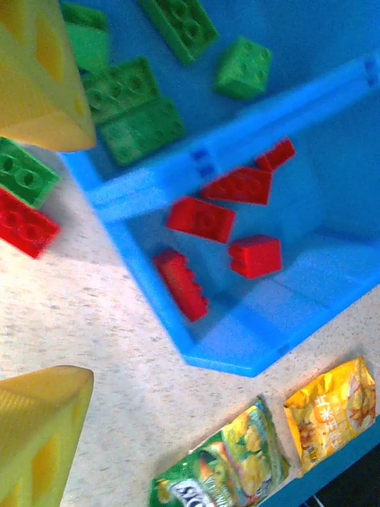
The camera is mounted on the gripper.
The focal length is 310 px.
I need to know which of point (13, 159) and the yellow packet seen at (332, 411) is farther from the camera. the yellow packet seen at (332, 411)
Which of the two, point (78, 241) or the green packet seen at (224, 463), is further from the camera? the green packet seen at (224, 463)
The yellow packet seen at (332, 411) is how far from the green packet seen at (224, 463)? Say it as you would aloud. sixteen centimetres
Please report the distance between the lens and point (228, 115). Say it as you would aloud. twenty-eight centimetres
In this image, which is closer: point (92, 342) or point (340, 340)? point (92, 342)
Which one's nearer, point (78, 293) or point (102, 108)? point (102, 108)
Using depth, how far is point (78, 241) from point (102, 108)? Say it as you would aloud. eleven centimetres
